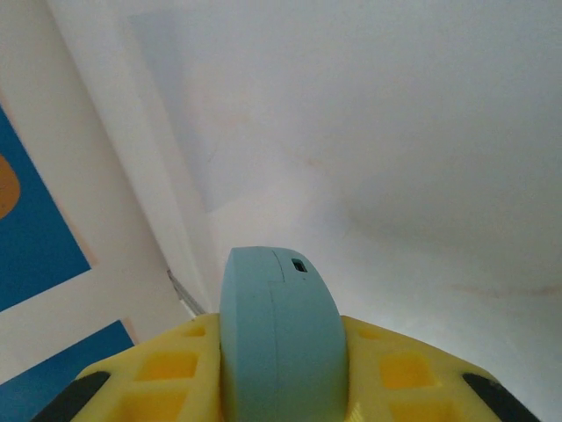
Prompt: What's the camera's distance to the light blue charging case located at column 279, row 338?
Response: 6.8 cm.

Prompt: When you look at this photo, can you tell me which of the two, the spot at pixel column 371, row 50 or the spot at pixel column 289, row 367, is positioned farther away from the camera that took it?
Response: The spot at pixel column 371, row 50.

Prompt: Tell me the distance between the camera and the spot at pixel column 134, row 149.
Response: 43.9 cm.

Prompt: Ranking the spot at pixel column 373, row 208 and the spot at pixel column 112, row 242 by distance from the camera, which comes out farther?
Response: The spot at pixel column 112, row 242.

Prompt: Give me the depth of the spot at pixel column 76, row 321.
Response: 66.5 cm.

